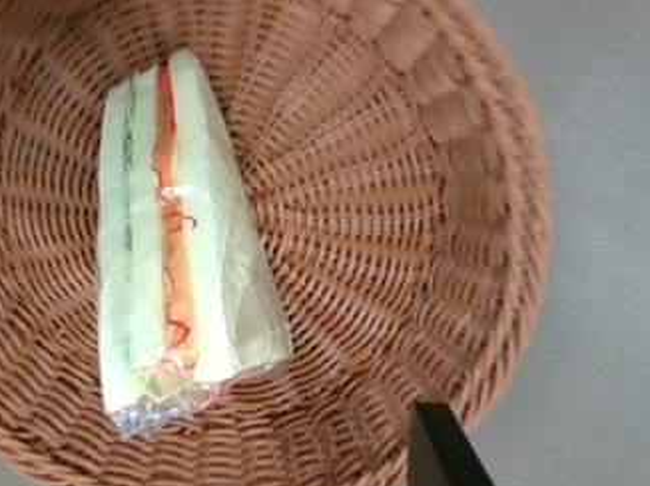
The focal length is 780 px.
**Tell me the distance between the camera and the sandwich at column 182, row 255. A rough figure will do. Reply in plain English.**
The distance from the camera to the sandwich at column 182, row 255 is 28 cm.

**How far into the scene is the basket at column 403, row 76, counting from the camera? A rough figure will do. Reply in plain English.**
The distance from the camera to the basket at column 403, row 76 comes out to 35 cm.

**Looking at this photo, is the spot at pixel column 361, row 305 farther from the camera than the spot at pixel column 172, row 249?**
yes

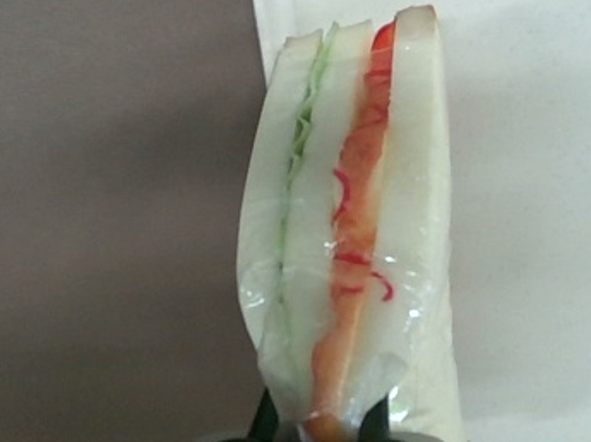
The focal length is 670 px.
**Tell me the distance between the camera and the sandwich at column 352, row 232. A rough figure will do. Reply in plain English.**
The distance from the camera to the sandwich at column 352, row 232 is 15 cm.

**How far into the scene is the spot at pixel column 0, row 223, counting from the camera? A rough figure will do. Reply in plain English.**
The distance from the camera to the spot at pixel column 0, row 223 comes out to 29 cm.

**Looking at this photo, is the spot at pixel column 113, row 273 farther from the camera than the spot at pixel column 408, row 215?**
yes

